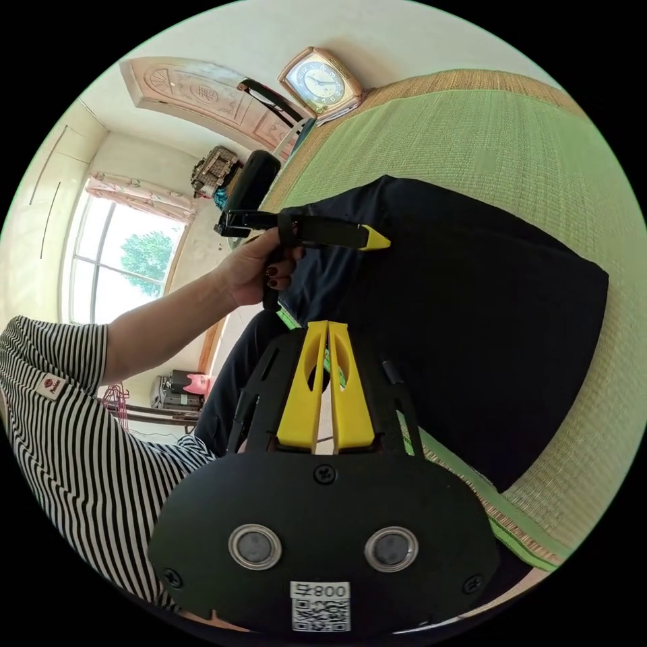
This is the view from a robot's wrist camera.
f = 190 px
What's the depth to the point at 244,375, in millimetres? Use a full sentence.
The point at 244,375 lies at roughly 352 mm from the camera.

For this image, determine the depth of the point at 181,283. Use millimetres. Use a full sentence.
In camera coordinates, the point at 181,283 has a depth of 2451 mm.

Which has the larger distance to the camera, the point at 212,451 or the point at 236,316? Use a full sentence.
From the camera's viewpoint, the farther of the point at 212,451 and the point at 236,316 is the point at 236,316.

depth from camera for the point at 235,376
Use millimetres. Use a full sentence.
From where the picture was taken, the point at 235,376 is about 353 mm away.

